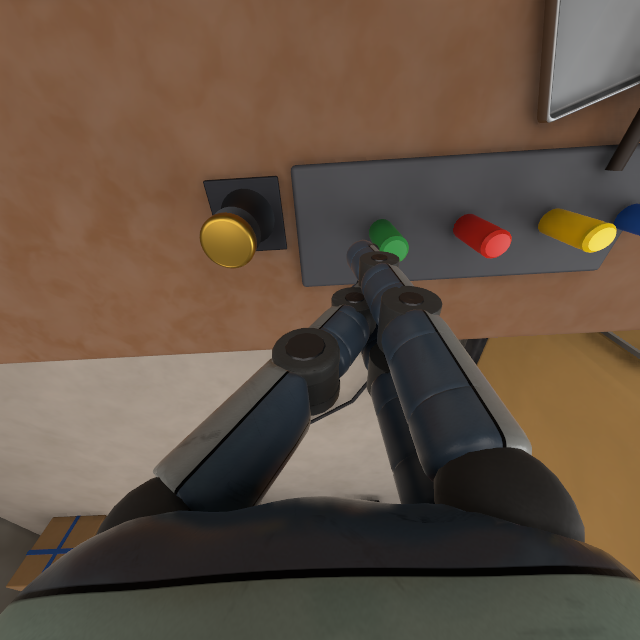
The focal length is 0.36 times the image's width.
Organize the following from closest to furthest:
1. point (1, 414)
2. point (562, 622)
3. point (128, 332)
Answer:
point (562, 622) < point (128, 332) < point (1, 414)

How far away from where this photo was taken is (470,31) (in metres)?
0.198

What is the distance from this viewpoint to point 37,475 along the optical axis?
2284mm

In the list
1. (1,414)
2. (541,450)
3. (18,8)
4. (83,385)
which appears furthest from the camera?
(1,414)

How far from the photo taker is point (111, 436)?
194.3 centimetres

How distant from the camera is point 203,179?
0.829 ft

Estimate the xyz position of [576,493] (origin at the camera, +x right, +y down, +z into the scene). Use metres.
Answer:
(0.757, 0.512, 0.755)

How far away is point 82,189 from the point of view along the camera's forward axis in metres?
0.256

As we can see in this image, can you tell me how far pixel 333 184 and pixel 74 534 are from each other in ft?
14.201

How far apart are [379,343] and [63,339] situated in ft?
1.574

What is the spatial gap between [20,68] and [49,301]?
243 mm

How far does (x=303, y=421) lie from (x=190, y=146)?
279mm

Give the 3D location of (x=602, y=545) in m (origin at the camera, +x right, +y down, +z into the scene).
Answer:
(0.761, 0.607, 0.689)

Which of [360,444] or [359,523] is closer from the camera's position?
[359,523]

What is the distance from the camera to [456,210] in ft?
0.869

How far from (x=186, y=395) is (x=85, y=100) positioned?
1750 mm

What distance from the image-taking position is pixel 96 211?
0.879ft

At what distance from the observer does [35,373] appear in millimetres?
1533

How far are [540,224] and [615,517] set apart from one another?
0.887 m

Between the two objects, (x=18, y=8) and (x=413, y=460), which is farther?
(x=18, y=8)

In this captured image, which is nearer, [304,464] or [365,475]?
[304,464]

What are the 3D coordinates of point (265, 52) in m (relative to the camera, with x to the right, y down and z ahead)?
(-0.043, -0.211, 0.202)

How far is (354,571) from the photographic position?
0.026 meters
